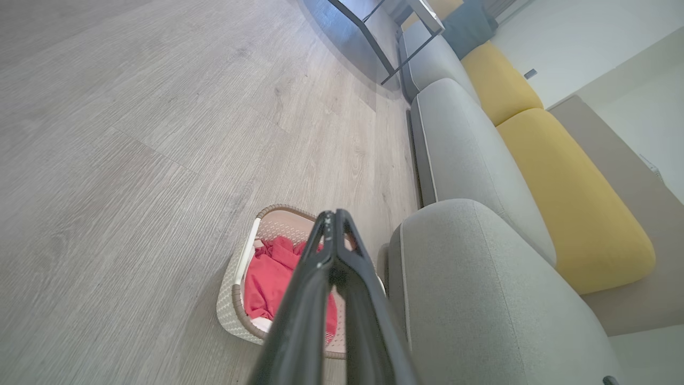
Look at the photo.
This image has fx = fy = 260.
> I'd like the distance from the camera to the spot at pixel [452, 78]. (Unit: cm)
179.4 centimeters.
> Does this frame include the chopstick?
No.
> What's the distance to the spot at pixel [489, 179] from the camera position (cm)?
100.3 centimeters.
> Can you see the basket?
Yes.
